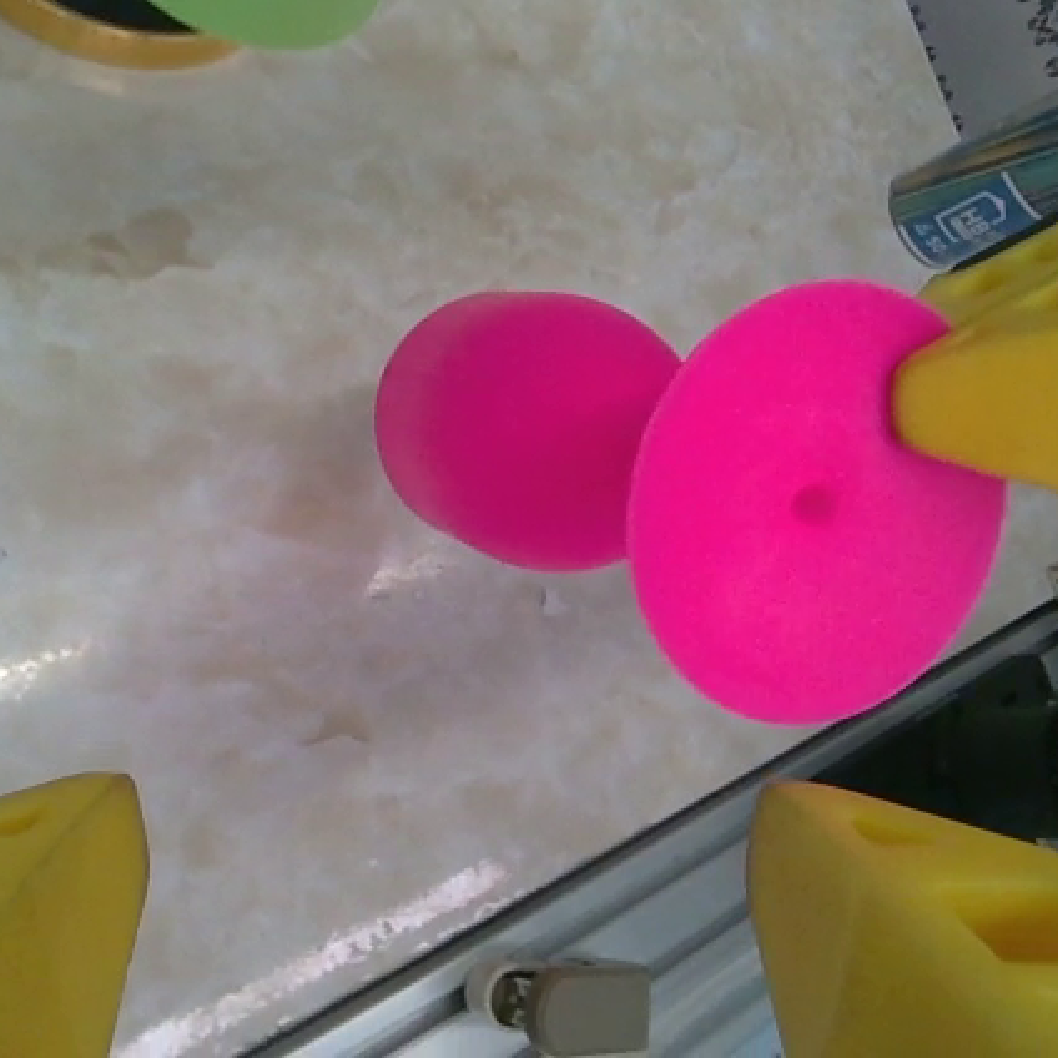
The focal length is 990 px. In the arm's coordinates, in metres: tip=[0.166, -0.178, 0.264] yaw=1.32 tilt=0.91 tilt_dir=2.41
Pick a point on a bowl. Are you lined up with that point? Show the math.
Bowl: at (517, 432)
Where the gripper would land if lowered vertically: (24, 797)
Gap right in the image: about 0.075 m
Gap up in the image: about 0.084 m
Image right, in the arm's axes = (cos(yaw), sin(yaw)) = (cos(1.32), sin(1.32)) = (0.248, 0.969)
Image up, in the arm's axes = (-sin(yaw), cos(yaw)) = (-0.969, 0.248)
Move = gap right * image right + gap up * image up = 0.075 * (0.248, 0.969) + 0.084 * (-0.969, 0.248) = (-0.063, 0.094) m
Target = tip + move = (0.166, -0.178) + (-0.063, 0.094) = (0.103, -0.084) m
Length of the move = sqrt((-0.063)^2 + 0.094^2) = 0.113 m
Lined up (within 0.02 m)? 0.113 >= 0.02, so no
